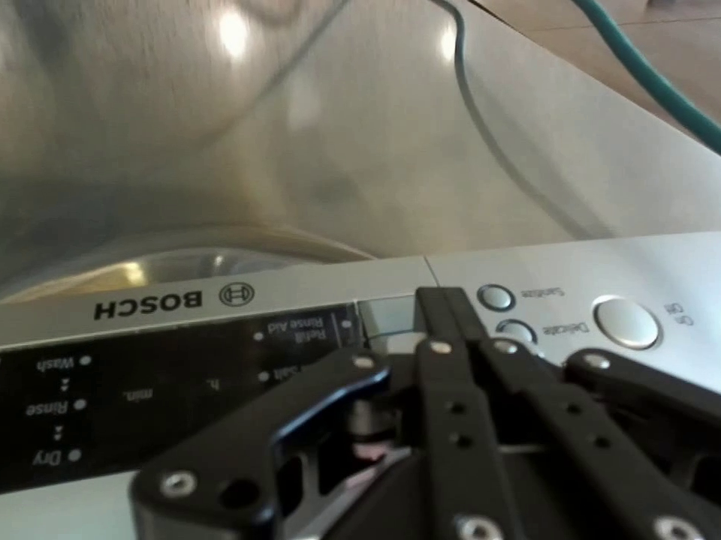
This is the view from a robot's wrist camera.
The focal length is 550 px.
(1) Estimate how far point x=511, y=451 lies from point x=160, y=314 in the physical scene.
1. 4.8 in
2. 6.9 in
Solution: 1
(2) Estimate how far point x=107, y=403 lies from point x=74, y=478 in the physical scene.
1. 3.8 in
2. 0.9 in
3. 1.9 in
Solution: 2
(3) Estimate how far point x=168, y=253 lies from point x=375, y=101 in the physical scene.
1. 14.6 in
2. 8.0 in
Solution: 2
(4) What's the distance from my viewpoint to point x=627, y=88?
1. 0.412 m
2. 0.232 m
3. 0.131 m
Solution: 1
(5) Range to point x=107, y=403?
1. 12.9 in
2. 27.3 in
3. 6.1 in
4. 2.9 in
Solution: 3
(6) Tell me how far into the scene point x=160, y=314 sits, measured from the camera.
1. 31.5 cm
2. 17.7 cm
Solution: 2
